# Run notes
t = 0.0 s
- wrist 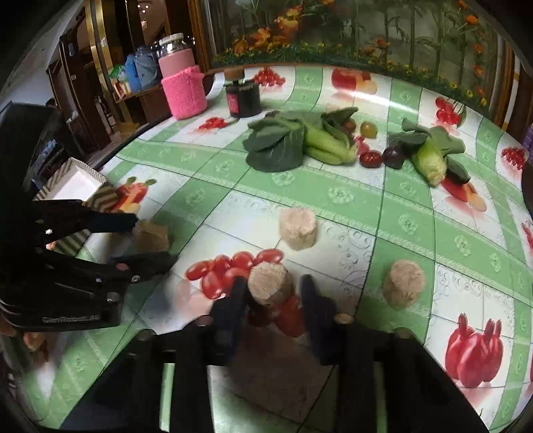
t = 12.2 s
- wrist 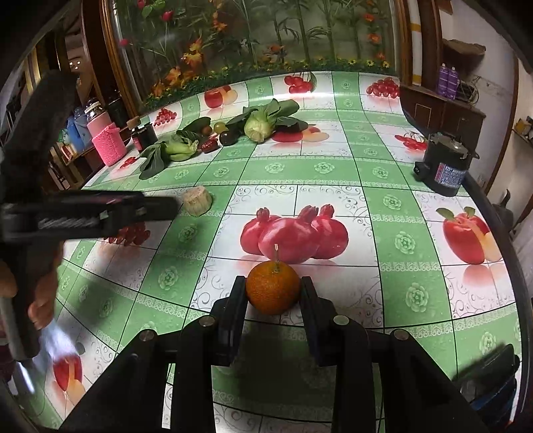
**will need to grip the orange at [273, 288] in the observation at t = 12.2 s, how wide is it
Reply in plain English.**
About 2.9 cm across.

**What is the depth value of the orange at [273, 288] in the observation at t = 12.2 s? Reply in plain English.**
Maybe 9.9 cm.

